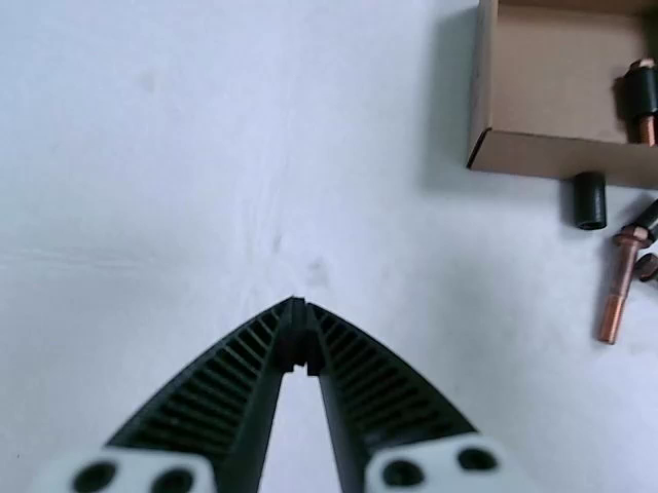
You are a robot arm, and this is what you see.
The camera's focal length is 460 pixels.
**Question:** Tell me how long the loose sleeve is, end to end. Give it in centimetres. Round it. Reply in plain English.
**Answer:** The overall length of the loose sleeve works out to 4 cm.

